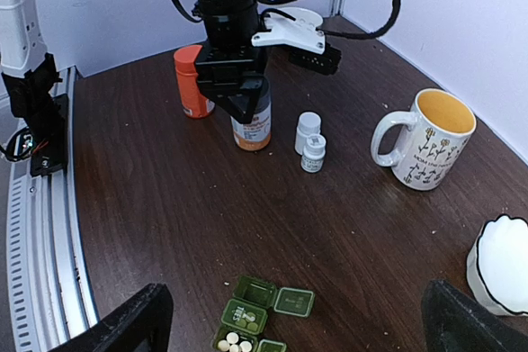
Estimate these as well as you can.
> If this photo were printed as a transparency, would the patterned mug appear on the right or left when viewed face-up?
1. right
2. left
1
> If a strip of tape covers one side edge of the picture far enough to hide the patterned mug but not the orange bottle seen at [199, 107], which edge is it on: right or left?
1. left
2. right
2
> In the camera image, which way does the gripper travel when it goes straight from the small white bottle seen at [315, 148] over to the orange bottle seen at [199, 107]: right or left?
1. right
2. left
2
